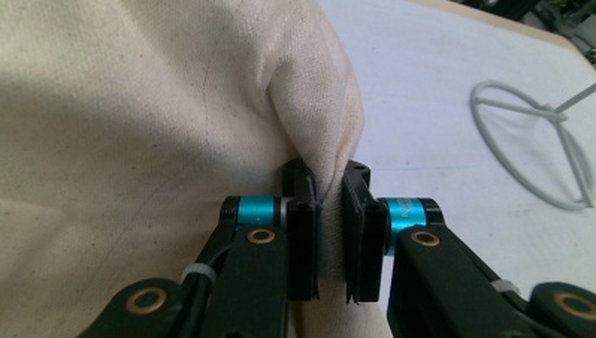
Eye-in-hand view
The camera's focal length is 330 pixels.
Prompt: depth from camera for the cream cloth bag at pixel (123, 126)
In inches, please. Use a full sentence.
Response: The depth of the cream cloth bag at pixel (123, 126) is 3.9 inches.

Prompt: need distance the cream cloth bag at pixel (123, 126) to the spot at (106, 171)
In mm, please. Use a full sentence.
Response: The real-world distance between the cream cloth bag at pixel (123, 126) and the spot at (106, 171) is approximately 20 millimeters.

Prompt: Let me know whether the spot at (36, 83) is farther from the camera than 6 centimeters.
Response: Yes.

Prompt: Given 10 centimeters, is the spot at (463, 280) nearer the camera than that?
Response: Yes.

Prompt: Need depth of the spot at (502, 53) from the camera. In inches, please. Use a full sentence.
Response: The distance between the lens and the spot at (502, 53) is 15.1 inches.

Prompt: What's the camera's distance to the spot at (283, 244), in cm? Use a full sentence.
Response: The spot at (283, 244) has a depth from the camera of 6.9 centimeters.

